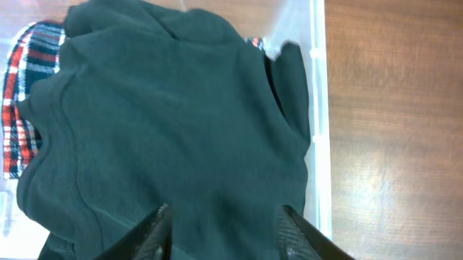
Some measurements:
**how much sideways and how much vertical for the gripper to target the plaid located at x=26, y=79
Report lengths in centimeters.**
I'd say 17.6 centimetres left and 2.7 centimetres up.

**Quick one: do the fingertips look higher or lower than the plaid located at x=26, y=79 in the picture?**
In the picture, the fingertips appear lower than the plaid located at x=26, y=79.

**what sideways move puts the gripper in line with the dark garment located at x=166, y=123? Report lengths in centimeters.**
Should be 5.4 centimetres left.

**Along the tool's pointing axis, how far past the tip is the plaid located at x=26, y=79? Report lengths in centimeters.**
About 12.7 centimetres, forward only.

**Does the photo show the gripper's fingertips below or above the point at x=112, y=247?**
The gripper's fingertips appear above the point at x=112, y=247 in the photo.

